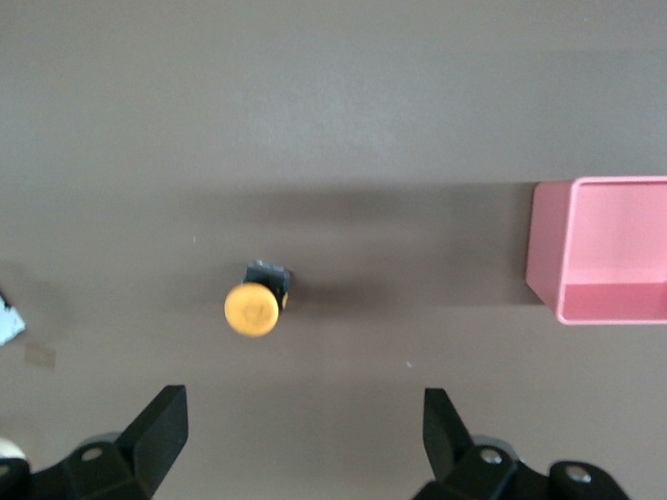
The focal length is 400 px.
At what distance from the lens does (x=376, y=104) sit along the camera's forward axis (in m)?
0.332

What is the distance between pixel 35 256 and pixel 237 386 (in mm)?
218

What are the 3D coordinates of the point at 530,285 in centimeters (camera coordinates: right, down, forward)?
(17.3, 3.0, 35.6)

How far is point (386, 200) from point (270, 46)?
0.157m

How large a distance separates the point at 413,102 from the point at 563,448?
1.216 feet

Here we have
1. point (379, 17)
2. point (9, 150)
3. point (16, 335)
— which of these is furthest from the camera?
point (16, 335)

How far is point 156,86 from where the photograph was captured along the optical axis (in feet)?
1.079

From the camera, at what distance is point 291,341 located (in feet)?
1.243

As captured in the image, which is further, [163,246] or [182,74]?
[163,246]

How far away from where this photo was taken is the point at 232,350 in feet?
1.251

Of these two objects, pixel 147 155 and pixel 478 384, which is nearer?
pixel 147 155

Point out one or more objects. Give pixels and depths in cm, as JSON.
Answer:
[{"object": "pink box", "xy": [610, 251], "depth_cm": 35.7}, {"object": "yellow button", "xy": [252, 308], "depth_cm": 28.8}]

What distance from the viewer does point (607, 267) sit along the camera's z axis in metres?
0.361

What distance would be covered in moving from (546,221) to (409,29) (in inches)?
7.43

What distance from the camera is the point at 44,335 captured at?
0.379 m

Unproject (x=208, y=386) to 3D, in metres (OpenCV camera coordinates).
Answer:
(-0.123, 0.132, 0.390)

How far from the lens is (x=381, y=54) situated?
0.323 meters

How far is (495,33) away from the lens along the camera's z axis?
0.319 meters
